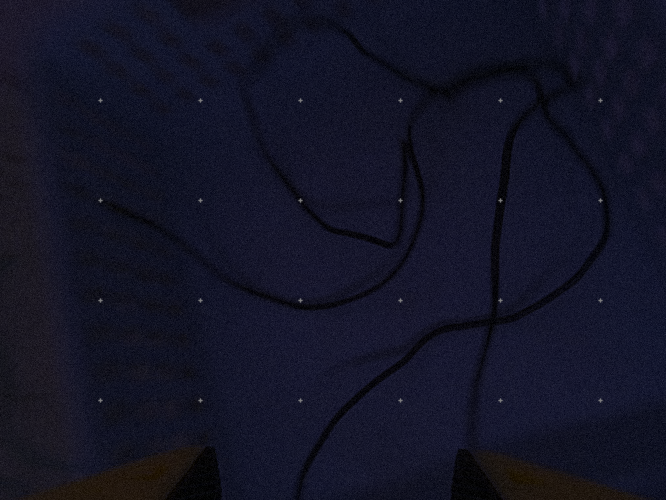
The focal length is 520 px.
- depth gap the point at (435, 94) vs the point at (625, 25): 80 millimeters.
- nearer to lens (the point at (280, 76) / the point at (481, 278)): The point at (481, 278).
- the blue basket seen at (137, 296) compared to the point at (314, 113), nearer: The blue basket seen at (137, 296).
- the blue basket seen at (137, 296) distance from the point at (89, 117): 85 millimeters.
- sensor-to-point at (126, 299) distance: 207 millimeters.
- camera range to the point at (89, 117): 232 millimeters.
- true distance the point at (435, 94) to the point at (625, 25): 90 millimeters.
